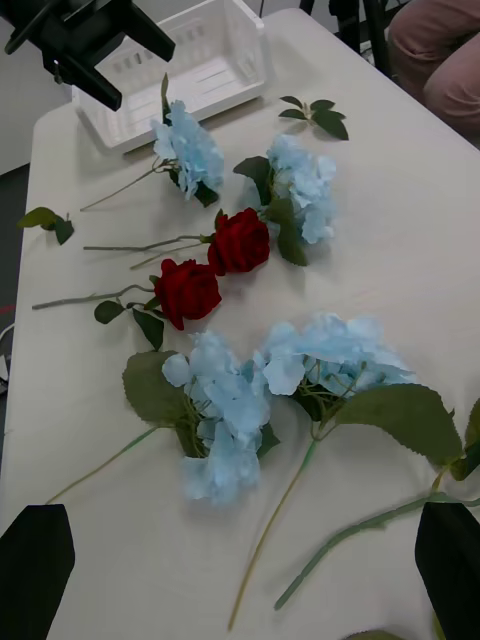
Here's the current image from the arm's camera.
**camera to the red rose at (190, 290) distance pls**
Approximately 47 cm.

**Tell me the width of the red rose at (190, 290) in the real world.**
Approximately 8 cm.

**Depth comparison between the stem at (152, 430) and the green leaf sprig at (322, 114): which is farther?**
It's the green leaf sprig.

